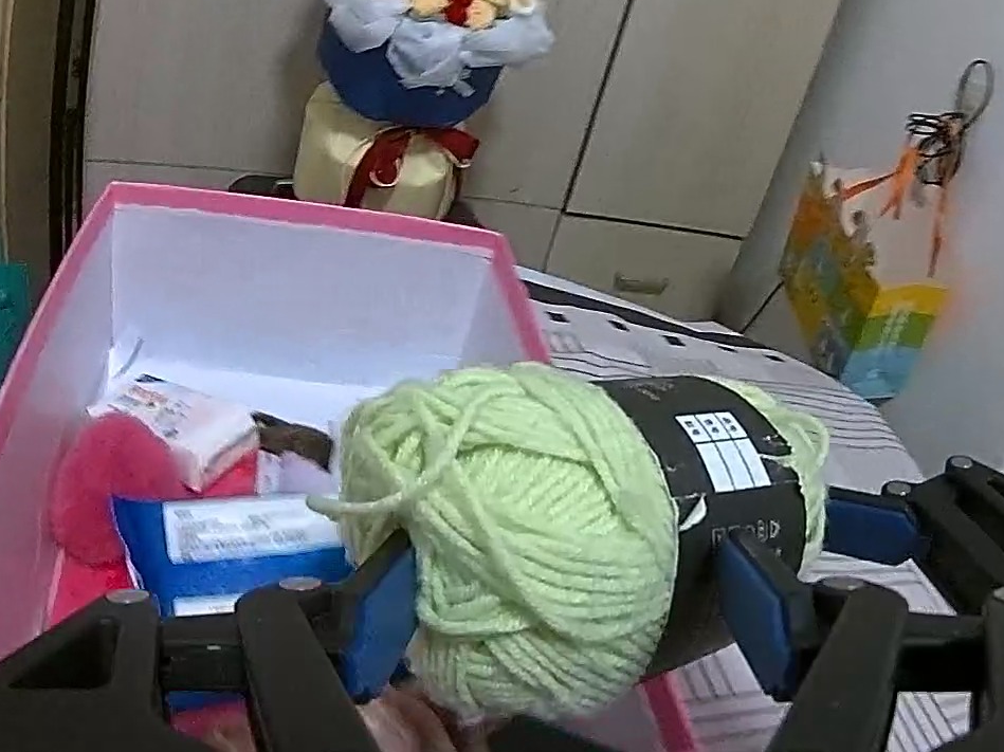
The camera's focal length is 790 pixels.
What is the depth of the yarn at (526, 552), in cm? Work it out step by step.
True span ≈ 6.8 cm
Endpoints: (422, 382), (615, 697)
Apparent span = √((615 − 422)² + (697 − 382)²) = 369 px
Depth = focal length × true span ÷ apparent span = 790 × 6.8 ÷ 369 = 14.6 cm
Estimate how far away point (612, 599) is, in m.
0.13
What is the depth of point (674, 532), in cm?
14.6
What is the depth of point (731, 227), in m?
1.34
